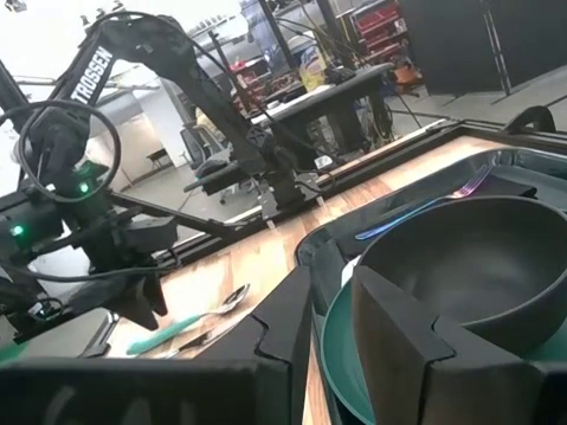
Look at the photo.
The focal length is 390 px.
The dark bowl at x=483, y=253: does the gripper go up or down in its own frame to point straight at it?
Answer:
You'd move down.
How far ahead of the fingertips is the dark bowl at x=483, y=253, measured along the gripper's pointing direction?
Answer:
Roughly 194 mm ahead of the tips.
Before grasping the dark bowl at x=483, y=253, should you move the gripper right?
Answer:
yes
